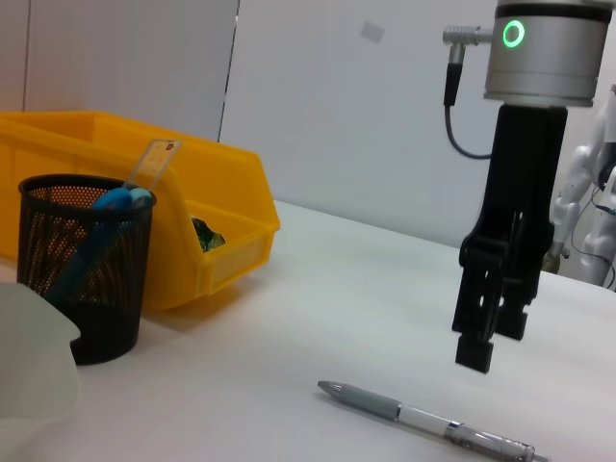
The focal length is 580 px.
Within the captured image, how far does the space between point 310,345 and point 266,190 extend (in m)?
0.155

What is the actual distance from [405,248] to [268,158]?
0.855 feet

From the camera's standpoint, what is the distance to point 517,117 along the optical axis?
296mm

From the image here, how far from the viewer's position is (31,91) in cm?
51.6

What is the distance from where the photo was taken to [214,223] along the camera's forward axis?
56.1cm

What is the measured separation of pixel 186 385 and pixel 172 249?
0.102m

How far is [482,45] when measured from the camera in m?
0.795

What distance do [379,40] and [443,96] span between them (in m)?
0.117

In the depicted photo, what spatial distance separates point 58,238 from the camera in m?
0.354

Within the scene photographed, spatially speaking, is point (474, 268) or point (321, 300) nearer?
point (474, 268)

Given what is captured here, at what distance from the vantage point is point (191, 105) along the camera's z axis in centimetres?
79.4

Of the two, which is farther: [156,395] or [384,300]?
[384,300]

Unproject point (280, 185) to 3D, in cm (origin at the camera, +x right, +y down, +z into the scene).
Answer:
(-3.3, -7.4, 90.2)

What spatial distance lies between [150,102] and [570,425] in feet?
1.794

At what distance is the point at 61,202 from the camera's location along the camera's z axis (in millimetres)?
408

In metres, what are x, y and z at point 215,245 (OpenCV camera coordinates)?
(-0.072, 0.011, 0.489)

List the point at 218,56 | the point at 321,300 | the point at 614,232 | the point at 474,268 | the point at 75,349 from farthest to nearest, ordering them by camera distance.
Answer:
the point at 614,232, the point at 218,56, the point at 321,300, the point at 75,349, the point at 474,268

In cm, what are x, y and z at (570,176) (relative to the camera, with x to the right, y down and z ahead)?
(98.4, -20.7, 216.9)

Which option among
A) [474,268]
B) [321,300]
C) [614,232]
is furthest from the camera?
[614,232]

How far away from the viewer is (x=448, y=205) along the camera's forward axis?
0.853 m

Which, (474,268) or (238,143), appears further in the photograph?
(238,143)

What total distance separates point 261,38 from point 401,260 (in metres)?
0.385

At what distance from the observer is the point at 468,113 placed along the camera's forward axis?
0.816 m
